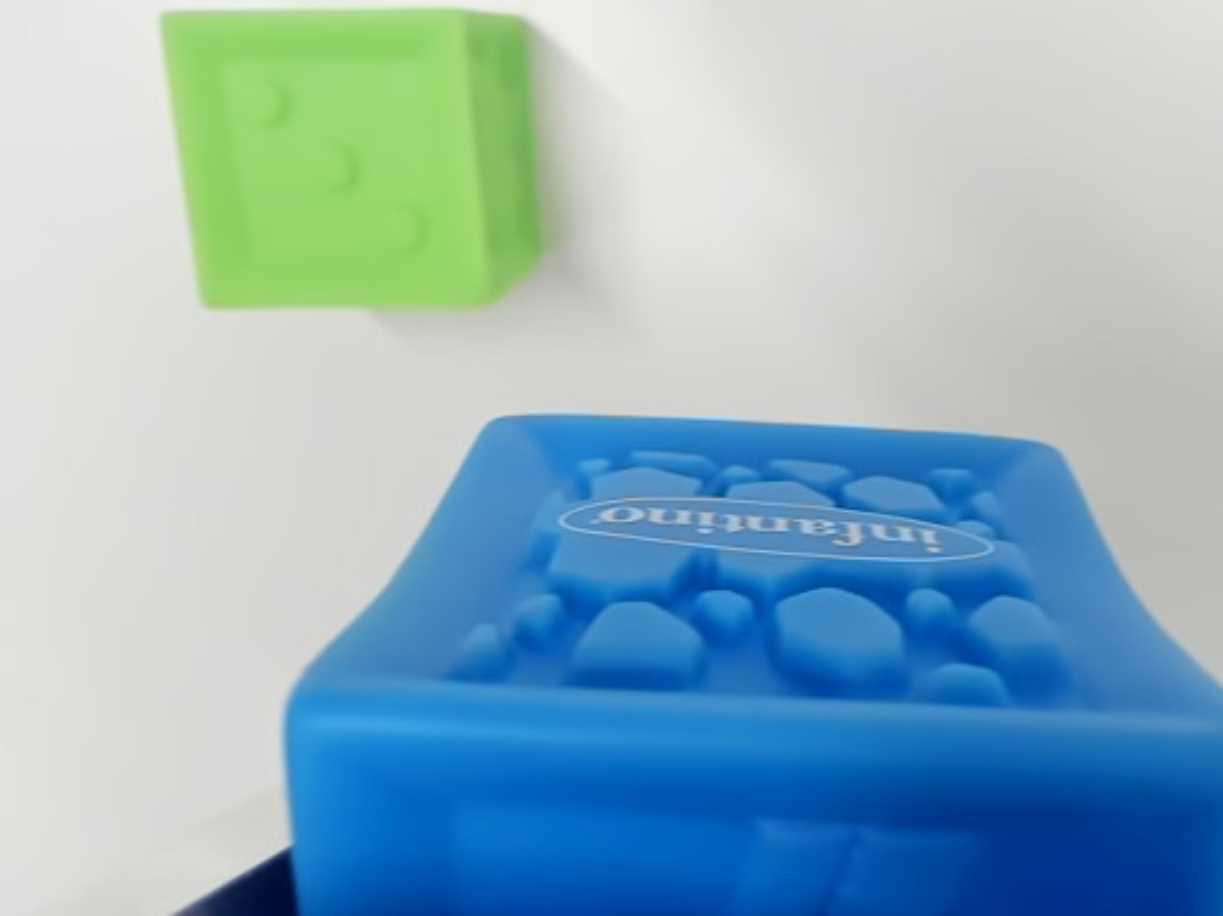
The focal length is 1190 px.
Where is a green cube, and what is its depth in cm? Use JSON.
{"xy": [355, 140], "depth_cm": 21.9}
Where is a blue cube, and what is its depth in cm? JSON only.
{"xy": [874, 751], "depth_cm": 6.9}
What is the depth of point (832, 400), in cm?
28.5
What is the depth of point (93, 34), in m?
0.261
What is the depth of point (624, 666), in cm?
7.5
